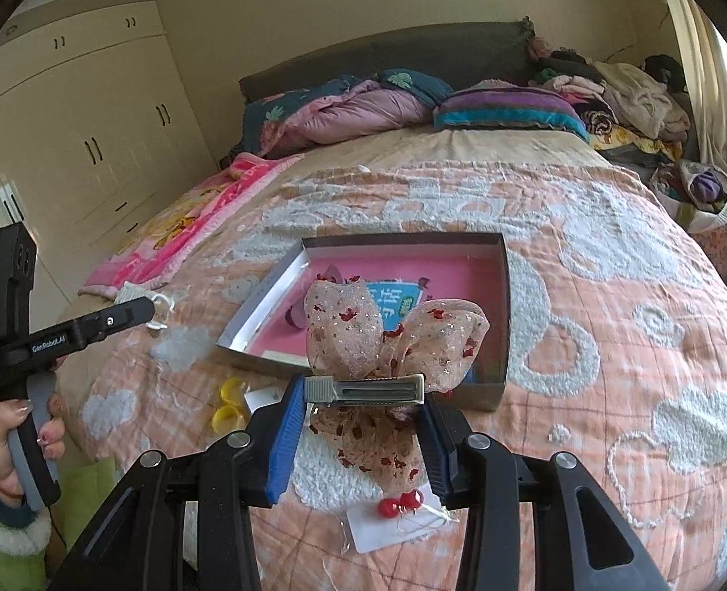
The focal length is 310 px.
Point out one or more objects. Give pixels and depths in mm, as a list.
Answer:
- sheer bow hairpin (346,333): 129 mm
- card (400,507): 175 mm

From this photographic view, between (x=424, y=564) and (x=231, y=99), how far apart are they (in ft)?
9.753

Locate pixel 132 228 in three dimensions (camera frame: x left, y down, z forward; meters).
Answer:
(1.790, -0.540, 1.821)

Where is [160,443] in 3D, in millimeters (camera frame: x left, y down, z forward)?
(241, 174, 269)

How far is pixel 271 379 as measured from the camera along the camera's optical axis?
12.12 inches

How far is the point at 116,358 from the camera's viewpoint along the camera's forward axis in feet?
1.359

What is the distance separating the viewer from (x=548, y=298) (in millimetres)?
298

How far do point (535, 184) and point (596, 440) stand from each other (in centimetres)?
53.1

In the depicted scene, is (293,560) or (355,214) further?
(355,214)

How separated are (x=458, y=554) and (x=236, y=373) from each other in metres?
0.294

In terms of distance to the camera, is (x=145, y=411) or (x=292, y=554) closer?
(x=292, y=554)

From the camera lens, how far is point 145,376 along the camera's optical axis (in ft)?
1.185

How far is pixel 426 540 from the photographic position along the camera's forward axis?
0.528 ft

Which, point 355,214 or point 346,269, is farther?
point 355,214

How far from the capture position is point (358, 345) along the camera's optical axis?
0.415ft

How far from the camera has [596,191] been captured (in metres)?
0.462

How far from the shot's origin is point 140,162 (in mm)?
1793

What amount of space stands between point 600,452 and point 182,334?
1.772 ft
